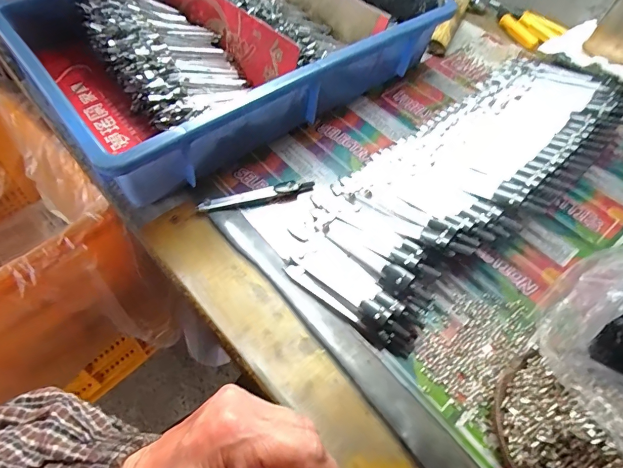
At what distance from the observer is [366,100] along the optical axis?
0.477m

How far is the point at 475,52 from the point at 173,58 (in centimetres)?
39.5

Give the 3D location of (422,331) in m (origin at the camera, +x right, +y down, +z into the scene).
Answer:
(0.085, 0.076, 0.320)

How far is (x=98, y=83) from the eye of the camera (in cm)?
44.7

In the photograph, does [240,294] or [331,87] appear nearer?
[240,294]

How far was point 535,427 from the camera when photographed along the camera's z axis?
269 millimetres

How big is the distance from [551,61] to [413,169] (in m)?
0.296

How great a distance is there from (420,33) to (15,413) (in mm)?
494

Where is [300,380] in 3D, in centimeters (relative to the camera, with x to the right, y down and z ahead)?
(-0.9, 10.5, 28.8)

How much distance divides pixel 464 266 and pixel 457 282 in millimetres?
20

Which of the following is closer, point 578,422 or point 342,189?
point 578,422

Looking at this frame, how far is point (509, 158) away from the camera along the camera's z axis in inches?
15.37

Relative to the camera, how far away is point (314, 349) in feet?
0.993

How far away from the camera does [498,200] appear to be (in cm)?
35.6

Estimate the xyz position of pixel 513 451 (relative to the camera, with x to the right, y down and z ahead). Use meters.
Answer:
(0.127, 0.137, 0.266)

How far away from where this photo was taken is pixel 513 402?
0.284 m

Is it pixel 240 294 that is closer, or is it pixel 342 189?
pixel 240 294

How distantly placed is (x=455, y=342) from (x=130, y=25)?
42.4 cm

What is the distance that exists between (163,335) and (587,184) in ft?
1.954

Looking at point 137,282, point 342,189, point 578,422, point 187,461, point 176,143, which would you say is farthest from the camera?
point 137,282

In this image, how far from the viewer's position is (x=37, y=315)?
0.510m

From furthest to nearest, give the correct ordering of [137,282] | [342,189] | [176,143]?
[137,282], [342,189], [176,143]

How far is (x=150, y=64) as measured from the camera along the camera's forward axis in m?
0.382
